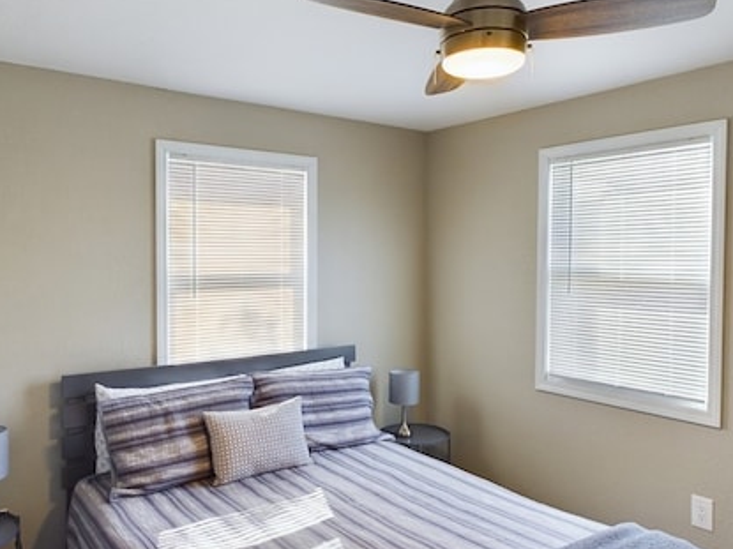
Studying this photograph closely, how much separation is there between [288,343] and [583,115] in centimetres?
205

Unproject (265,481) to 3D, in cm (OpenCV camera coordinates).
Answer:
(-44, 89, 255)

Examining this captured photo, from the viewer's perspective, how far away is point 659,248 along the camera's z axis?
9.19ft

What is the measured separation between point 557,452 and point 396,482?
3.68 ft

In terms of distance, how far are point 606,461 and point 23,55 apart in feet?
10.9

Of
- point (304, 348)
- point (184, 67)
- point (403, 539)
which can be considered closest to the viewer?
point (403, 539)

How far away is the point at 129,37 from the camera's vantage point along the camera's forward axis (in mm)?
2166

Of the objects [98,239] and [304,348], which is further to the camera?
[304,348]

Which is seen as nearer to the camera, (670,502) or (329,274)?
(670,502)

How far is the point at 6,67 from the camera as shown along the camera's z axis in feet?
7.99

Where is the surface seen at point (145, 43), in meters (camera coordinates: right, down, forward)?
(-0.88, -0.92, 2.23)

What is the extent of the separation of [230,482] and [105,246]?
4.06 feet

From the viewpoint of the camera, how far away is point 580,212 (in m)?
3.12

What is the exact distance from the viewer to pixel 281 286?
335 cm

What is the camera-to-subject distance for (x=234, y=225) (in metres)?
3.15

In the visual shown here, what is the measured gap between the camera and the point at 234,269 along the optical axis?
10.4ft

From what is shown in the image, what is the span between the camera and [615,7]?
4.57 feet

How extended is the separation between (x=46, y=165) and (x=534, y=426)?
285cm

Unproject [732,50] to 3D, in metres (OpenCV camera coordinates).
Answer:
(1.50, -0.92, 2.37)

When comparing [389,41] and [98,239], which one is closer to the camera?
[389,41]

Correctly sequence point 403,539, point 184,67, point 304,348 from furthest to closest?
point 304,348 → point 184,67 → point 403,539

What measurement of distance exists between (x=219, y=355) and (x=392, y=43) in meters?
1.84

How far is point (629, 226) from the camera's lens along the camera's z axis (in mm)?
2921
